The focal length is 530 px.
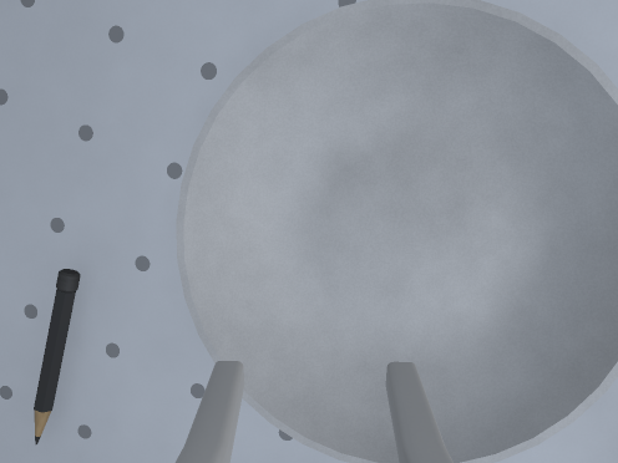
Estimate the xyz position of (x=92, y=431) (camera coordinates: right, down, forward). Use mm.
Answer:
(-106, 98, 260)

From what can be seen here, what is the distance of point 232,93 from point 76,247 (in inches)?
4.51

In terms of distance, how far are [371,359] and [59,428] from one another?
162 millimetres

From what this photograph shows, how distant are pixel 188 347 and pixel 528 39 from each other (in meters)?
0.187

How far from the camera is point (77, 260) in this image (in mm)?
253

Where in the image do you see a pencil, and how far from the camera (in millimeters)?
[55,347], 249 millimeters

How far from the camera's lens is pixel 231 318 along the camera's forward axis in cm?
21.5

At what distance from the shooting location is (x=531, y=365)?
202 millimetres

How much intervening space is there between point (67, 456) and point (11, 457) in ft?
0.105

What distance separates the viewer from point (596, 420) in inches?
8.51

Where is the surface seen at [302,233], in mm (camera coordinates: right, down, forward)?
(-3, 1, 228)

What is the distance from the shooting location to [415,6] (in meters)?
0.182

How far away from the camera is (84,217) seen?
9.84 inches

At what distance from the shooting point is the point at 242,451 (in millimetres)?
246

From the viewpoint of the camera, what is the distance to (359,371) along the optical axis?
0.727ft
